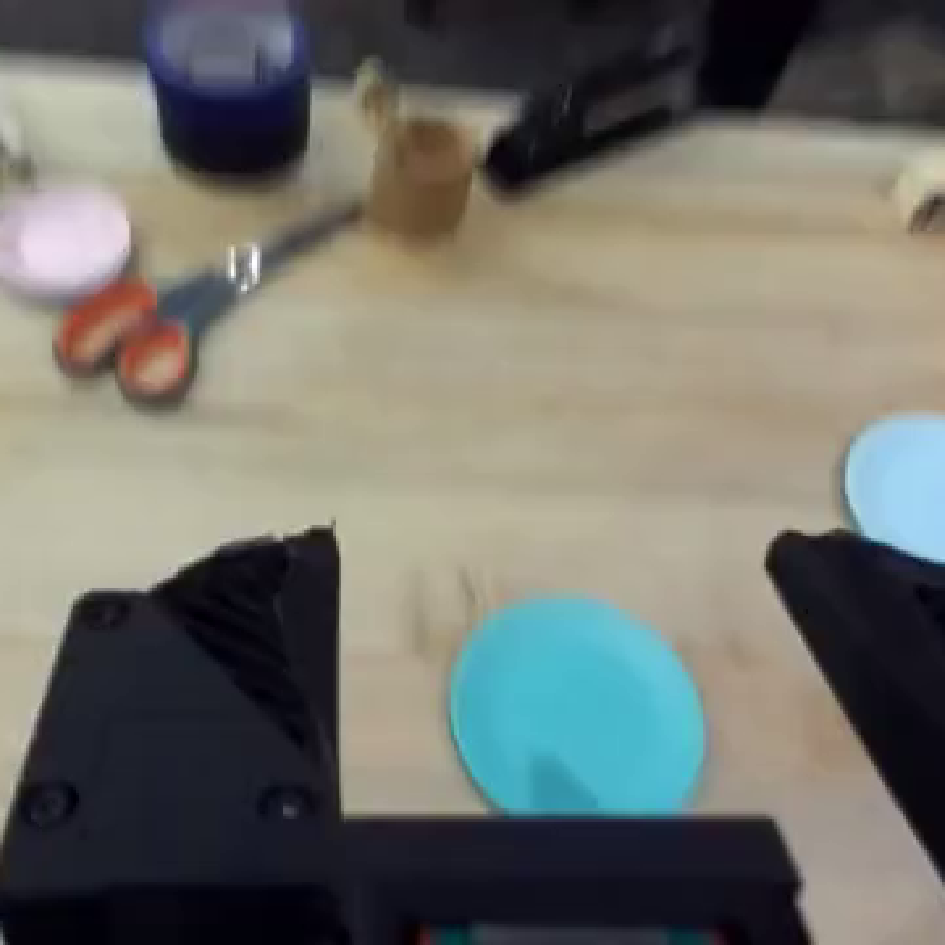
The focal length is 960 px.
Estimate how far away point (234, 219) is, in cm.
57.9
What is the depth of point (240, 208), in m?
0.585
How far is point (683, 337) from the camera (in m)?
0.556
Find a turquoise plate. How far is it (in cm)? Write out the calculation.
Location: (581, 707)
Edges: (447, 704), (702, 704)
Size in pixels = 702 - 447 = 255 px
Real size: about 11.6 cm
Distance = focal length * real size / size in pixels = 960 * 11.6 / 255 = 43.7 cm
